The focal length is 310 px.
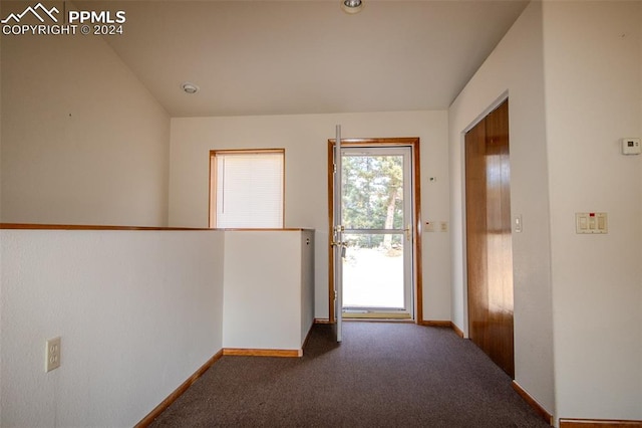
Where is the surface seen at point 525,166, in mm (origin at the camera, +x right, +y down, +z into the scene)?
(1236, -289, 1880)

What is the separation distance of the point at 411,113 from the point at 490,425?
2868mm

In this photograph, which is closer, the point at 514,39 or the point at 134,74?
the point at 514,39

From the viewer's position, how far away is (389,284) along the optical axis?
3643 millimetres

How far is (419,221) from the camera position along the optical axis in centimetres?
337

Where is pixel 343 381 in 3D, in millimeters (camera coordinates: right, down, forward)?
(151, 1119, 2080)

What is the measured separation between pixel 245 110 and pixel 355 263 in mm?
2160

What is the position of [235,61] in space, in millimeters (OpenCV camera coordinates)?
(-745, -1320, 2697)

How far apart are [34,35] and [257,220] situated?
7.47ft

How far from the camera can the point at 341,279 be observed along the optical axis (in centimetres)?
275

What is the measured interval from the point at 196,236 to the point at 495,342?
2355mm

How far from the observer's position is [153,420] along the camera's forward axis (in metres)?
1.65

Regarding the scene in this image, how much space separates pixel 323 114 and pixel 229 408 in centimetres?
288

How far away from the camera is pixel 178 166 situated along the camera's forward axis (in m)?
3.60

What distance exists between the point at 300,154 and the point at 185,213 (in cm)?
149

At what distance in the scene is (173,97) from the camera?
323 cm

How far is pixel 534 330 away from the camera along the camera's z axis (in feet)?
5.89

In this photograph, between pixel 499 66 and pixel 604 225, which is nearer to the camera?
pixel 604 225

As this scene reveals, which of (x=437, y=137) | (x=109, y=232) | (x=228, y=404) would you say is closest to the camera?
(x=109, y=232)

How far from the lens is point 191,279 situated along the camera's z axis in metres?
2.04

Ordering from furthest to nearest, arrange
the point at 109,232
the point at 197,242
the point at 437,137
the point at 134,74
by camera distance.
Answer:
the point at 437,137
the point at 134,74
the point at 197,242
the point at 109,232

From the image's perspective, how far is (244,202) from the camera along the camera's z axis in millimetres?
3584
